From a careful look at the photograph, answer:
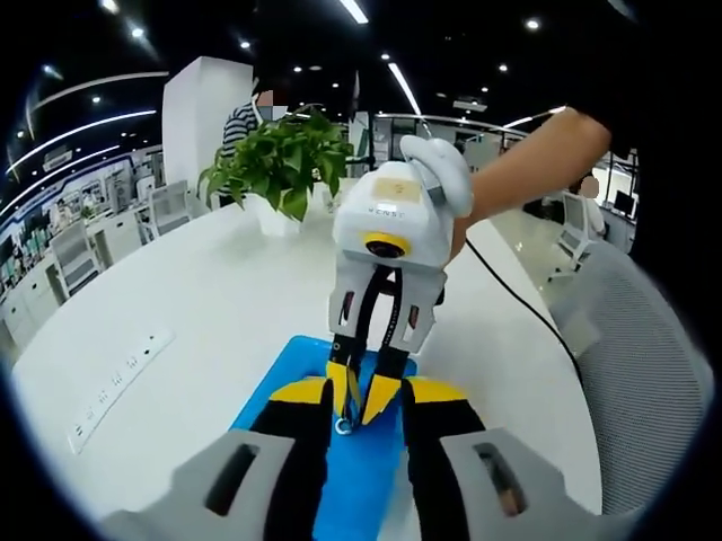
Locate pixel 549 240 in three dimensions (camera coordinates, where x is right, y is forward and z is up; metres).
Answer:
(2.985, 3.025, 0.513)

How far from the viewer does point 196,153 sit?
2.071m

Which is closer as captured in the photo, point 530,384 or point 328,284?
point 530,384

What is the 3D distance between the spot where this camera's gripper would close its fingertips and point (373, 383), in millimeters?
50

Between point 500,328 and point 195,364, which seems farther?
point 500,328

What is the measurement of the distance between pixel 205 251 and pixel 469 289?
62.8 cm

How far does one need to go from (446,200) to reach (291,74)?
15.789 ft

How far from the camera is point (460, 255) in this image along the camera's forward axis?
0.518m

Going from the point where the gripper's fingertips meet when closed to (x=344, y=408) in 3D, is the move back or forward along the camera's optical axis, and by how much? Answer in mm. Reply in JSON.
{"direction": "forward", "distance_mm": 45}

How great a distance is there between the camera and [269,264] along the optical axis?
470 mm

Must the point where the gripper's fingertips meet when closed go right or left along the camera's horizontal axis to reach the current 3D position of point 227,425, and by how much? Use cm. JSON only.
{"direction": "left", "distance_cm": 14.2}

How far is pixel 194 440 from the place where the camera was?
14.4 centimetres

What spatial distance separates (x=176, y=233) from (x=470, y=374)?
0.984m

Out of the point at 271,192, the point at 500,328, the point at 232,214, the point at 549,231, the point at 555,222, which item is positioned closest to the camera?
the point at 500,328

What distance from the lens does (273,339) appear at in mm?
286

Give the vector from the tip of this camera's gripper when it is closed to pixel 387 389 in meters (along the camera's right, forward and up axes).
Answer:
(0.012, 0.042, -0.026)

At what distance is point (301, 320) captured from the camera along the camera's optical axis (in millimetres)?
322

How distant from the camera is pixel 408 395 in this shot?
0.316 feet

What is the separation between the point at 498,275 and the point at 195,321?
0.558 m

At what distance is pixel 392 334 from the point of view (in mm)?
167

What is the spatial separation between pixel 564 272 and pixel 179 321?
3.052m

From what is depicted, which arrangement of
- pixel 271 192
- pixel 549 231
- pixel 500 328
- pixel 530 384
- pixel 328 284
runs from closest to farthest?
pixel 530 384, pixel 500 328, pixel 328 284, pixel 271 192, pixel 549 231

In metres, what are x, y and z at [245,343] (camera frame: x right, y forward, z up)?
(-0.159, 0.275, -0.093)

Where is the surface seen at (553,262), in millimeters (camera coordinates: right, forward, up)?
(2366, 2346, 127)

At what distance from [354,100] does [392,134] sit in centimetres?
453.6

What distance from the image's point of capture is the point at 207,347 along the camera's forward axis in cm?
25.8

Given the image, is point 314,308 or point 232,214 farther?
point 232,214
